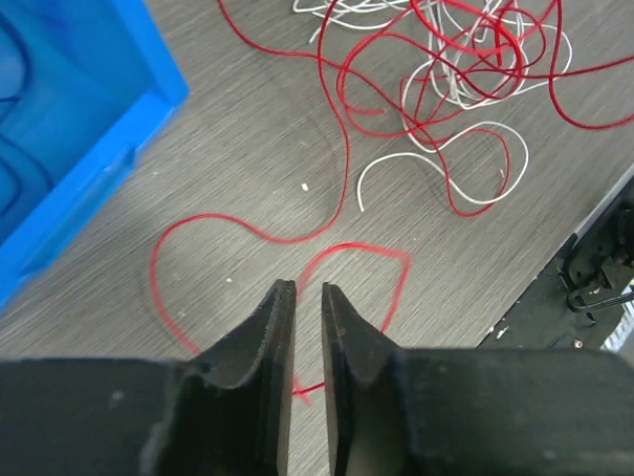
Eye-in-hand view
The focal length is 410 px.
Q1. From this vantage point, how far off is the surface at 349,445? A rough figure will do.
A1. Roughly 6 cm from the viewpoint.

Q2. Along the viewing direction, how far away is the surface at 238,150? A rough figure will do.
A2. The camera is 26 cm from the surface at 238,150.

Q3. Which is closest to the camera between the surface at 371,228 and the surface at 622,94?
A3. The surface at 371,228, by the look of it.

